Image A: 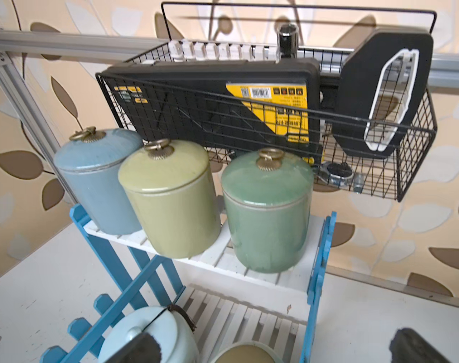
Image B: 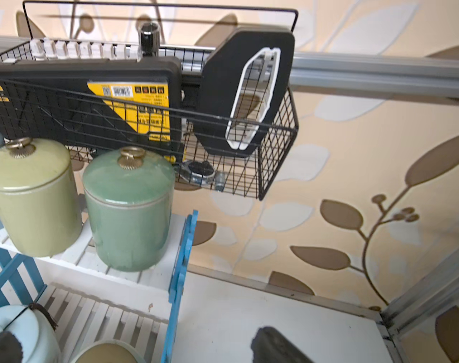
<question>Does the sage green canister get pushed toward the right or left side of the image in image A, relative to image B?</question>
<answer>Right.</answer>
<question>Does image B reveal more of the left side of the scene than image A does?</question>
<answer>No.</answer>
